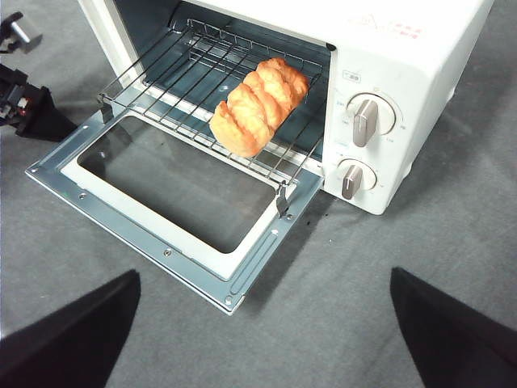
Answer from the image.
Please work out how wide the bread seen at (245, 123) is. Give it in centimetres.
5.3
real length of the bread seen at (245, 123) in centimetres?
10.0
The bread seen at (245, 123) is how far from the camera in centimetres?
32.6
